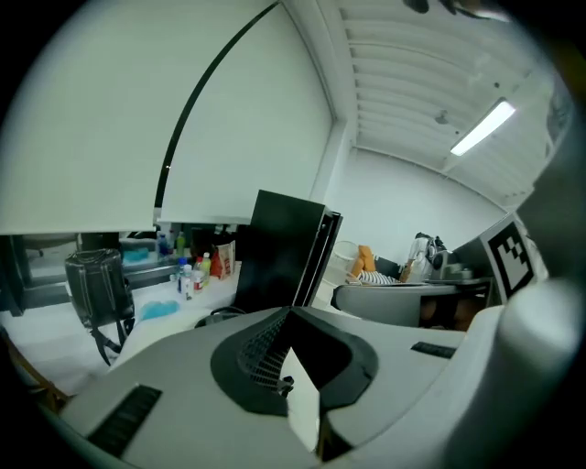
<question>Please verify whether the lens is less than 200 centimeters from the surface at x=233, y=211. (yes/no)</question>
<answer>Yes</answer>
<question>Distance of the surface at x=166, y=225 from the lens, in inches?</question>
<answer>33 inches</answer>
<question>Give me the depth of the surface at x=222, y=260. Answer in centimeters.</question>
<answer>85 centimeters</answer>
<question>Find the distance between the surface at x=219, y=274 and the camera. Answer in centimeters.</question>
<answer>86 centimeters</answer>
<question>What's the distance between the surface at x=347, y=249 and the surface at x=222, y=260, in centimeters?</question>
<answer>239 centimeters</answer>
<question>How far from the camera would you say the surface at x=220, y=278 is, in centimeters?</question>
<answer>87 centimeters</answer>
